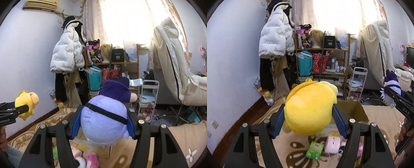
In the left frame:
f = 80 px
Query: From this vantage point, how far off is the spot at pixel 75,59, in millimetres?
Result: 915 millimetres
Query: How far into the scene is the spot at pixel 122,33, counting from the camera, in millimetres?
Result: 902 millimetres
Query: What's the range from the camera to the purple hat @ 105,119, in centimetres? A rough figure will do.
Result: 8 centimetres
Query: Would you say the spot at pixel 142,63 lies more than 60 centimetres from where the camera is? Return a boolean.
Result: true
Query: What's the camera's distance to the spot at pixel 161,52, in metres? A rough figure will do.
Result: 0.57 metres
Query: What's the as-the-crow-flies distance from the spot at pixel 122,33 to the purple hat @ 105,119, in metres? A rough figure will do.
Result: 1.14 metres
